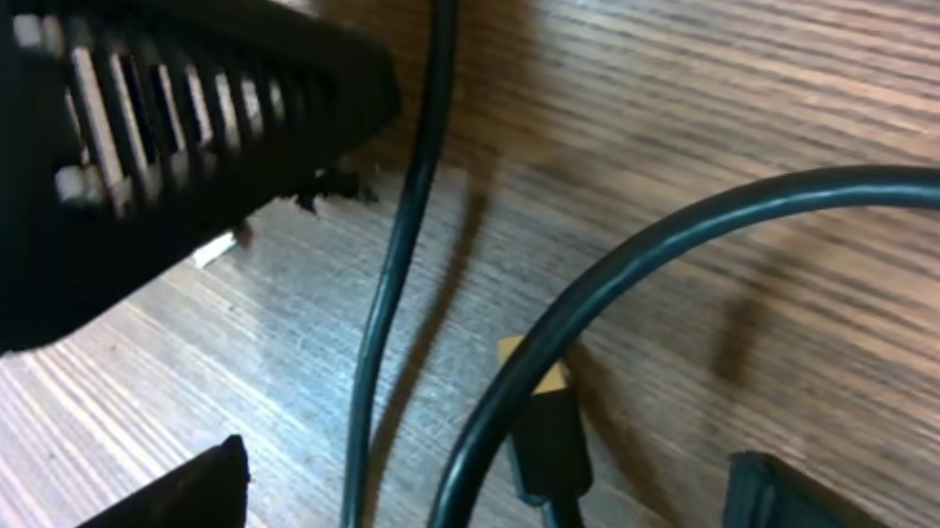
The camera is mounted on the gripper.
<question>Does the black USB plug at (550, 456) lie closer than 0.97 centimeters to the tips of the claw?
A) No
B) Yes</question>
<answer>A</answer>
